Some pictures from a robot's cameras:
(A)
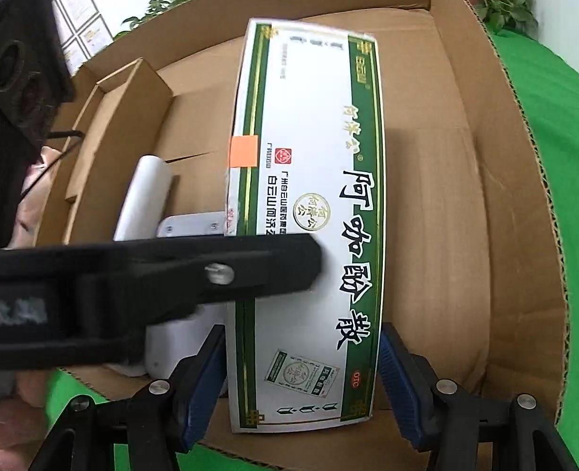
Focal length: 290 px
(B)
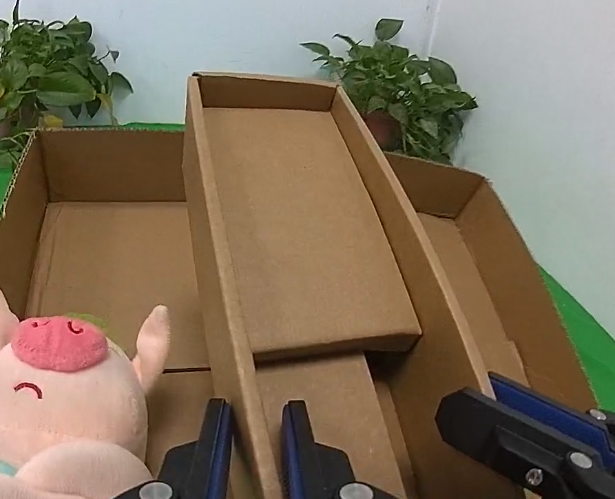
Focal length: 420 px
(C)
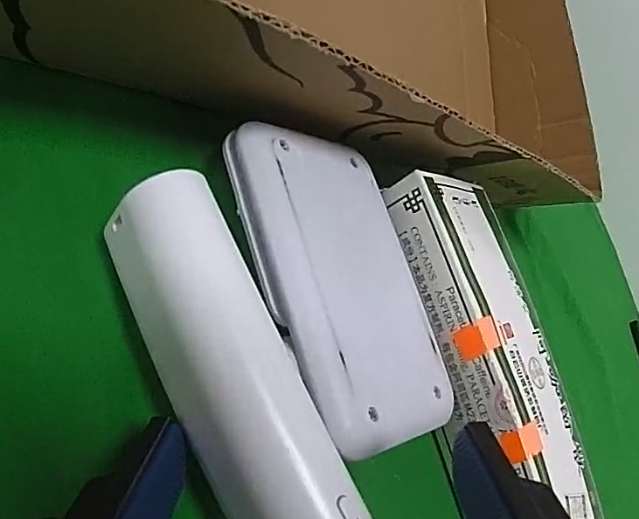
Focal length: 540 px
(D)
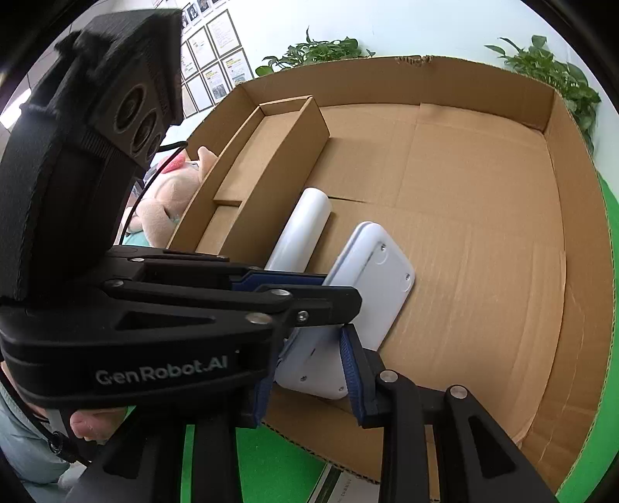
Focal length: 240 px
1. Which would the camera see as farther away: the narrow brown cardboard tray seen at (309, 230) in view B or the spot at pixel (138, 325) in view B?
Farther: the spot at pixel (138, 325) in view B
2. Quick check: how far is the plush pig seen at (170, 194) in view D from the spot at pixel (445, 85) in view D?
They're about 12.3 in apart.
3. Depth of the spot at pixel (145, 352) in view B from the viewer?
I'd say 7.8 in.
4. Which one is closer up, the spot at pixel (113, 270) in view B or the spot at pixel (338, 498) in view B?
That's the spot at pixel (338, 498) in view B.
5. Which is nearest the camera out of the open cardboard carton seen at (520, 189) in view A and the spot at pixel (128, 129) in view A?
The open cardboard carton seen at (520, 189) in view A, it seems.
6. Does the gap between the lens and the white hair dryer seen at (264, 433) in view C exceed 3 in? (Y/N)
Y
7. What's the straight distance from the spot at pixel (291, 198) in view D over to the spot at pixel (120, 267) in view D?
6.8 in
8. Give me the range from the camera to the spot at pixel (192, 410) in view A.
Estimated at 2.8 in.
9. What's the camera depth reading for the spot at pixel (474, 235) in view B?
17.8 in.
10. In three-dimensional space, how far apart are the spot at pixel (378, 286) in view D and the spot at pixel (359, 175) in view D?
Looks like 5.1 in.
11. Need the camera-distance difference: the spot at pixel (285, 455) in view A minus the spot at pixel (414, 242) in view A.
Just about -2.5 in.
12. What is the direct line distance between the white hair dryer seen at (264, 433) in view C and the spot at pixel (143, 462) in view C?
The distance is about 1.0 in.
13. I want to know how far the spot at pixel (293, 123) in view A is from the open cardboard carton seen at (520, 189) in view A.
About 4.2 in, straight-line.
